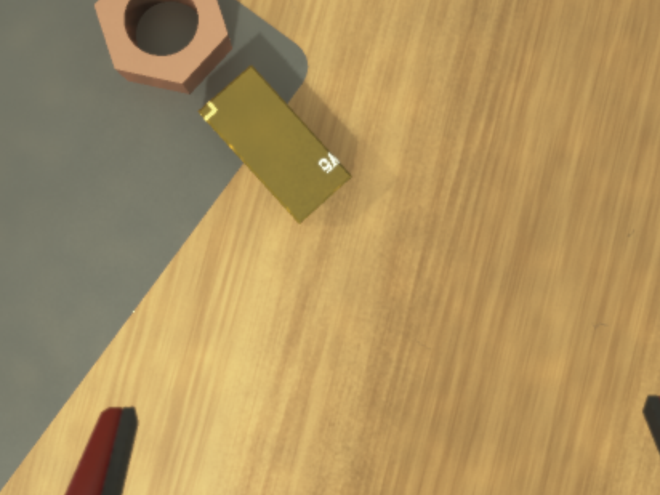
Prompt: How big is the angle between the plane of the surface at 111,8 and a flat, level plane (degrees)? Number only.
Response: 0

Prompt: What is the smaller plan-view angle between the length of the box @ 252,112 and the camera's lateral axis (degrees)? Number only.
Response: 48

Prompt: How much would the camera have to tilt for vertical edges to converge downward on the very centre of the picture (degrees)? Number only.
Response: 3

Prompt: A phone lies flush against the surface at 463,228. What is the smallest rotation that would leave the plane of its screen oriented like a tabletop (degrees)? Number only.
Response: 0

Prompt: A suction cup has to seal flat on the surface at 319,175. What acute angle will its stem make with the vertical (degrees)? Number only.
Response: 0

